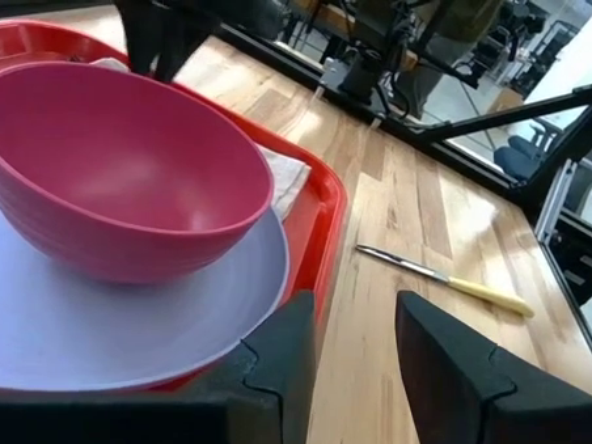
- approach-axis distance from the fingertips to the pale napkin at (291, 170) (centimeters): 35
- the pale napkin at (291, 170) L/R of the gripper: left
